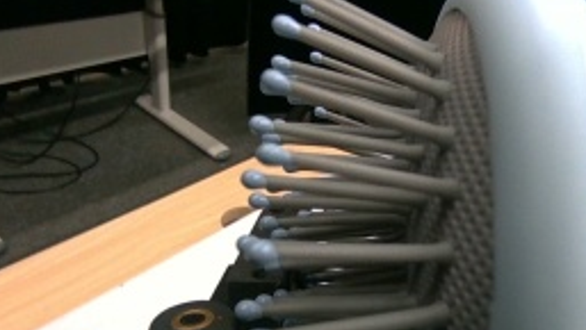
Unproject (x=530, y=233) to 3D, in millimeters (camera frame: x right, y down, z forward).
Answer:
(27, 8, 52)

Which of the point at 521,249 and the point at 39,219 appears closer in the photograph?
the point at 521,249

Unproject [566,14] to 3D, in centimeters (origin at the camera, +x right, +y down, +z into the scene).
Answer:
(3.5, -1.9, 6.1)

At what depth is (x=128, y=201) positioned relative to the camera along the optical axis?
1548mm

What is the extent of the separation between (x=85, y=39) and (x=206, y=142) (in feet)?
1.570

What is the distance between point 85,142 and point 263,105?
1.974ft

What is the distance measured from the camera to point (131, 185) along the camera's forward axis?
1.614 meters

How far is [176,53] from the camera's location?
2.285 meters

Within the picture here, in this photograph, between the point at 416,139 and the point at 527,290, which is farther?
the point at 416,139

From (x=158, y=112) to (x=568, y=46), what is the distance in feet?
6.421

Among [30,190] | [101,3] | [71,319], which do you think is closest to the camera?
[71,319]

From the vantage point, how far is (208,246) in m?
0.474

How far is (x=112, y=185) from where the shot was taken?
1.607 m

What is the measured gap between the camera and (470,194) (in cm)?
6.7

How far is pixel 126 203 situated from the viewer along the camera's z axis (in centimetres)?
154.1

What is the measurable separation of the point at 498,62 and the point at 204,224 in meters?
0.483

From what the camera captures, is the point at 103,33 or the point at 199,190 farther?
the point at 103,33

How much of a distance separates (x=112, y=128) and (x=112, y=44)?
0.949 ft

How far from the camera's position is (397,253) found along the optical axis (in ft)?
0.234

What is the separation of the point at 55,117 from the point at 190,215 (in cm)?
153.8

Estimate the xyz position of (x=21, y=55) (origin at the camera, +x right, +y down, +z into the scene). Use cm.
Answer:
(-77.7, -31.2, 158.7)

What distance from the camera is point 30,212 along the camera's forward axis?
1474mm

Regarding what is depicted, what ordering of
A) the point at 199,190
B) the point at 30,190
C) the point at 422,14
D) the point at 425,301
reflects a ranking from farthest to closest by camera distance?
1. the point at 30,190
2. the point at 422,14
3. the point at 199,190
4. the point at 425,301
